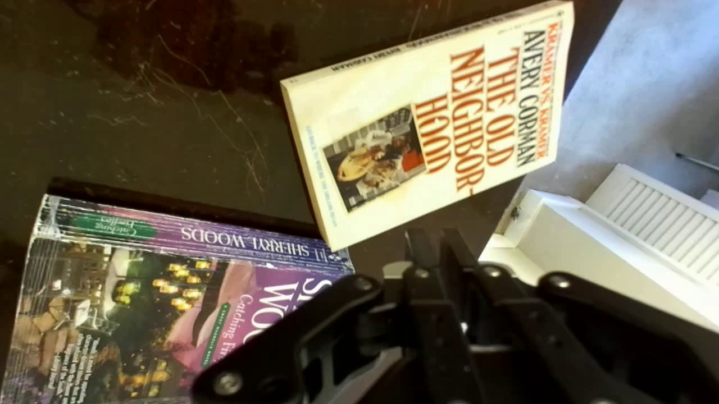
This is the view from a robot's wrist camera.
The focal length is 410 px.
Input: Could you estimate how far the spot at pixel (176, 381) is from the camera?
Output: Approximately 247 millimetres.
Input: Estimate the distance between the camera and the spot at pixel (549, 222).
Output: Approximately 1645 millimetres.
Input: Tell me the depth offset from the spot at pixel (256, 361) to the spot at pixel (328, 282).
Output: Approximately 170 millimetres.
Input: Is the spot at pixel (690, 40) in excess of 2700 millimetres from the lens? Answer yes or no.
Output: No.
